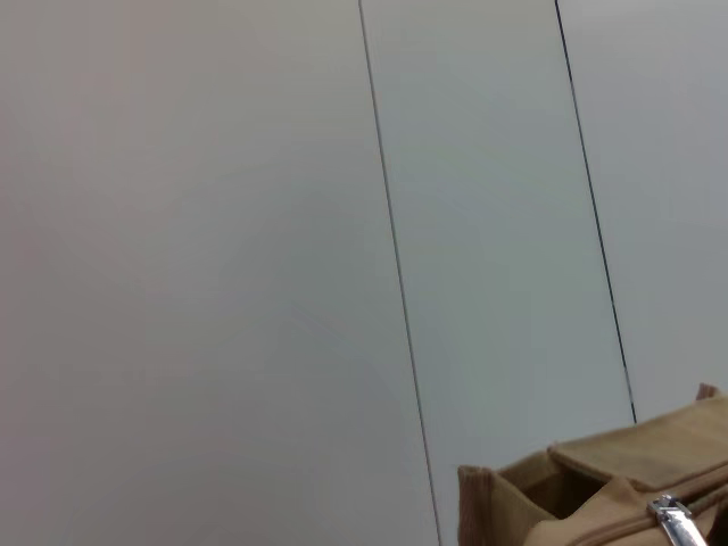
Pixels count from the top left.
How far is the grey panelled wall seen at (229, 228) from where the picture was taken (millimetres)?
Looks like 494 millimetres.
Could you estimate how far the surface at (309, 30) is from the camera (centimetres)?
The surface at (309, 30) sits about 57.8 centimetres away.
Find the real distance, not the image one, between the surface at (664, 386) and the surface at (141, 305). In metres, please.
approx 0.590 metres
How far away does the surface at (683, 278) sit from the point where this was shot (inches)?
About 31.3 inches.
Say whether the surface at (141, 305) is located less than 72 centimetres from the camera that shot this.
yes
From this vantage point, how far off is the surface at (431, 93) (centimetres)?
Close to 65.3 centimetres.
